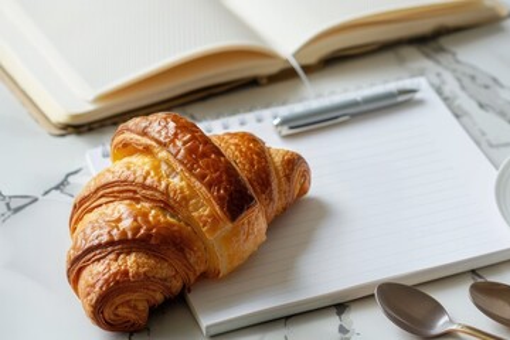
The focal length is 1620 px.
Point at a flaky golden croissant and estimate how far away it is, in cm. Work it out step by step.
Location: (172, 213)
Endpoints: (72, 284), (288, 150)
Size in pixels = sqrt((288 - 72)^2 + (284 - 150)^2) = 254 px
Actual size ≈ 13.0 cm
Depth = focal length * actual size / size in pixels = 1620 * 13.0 / 254 = 82.9 cm
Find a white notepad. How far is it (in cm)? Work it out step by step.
Location: (364, 214)
Endpoints: (190, 295), (488, 163)
Size in pixels = sqrt((488 - 190)^2 + (295 - 163)^2) = 326 px
Actual size ≈ 17.9 cm
Depth = focal length * actual size / size in pixels = 1620 * 17.9 / 326 = 89.0 cm
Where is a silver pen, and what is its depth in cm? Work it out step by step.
Location: (340, 109)
Endpoints: (275, 126), (417, 89)
Size in pixels = sqrt((417 - 275)^2 + (126 - 89)^2) = 147 px
Actual size ≈ 8.9 cm
Depth = focal length * actual size / size in pixels = 1620 * 8.9 / 147 = 98.1 cm
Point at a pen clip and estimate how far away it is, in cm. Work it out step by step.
Location: (308, 125)
Endpoints: (276, 131), (350, 118)
Size in pixels = sqrt((350 - 276)^2 + (131 - 118)^2) = 75 px
Actual size ≈ 4.5 cm
Depth = focal length * actual size / size in pixels = 1620 * 4.5 / 75 = 97.2 cm
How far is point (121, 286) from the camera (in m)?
0.807
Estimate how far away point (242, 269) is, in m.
0.857
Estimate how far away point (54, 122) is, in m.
1.009
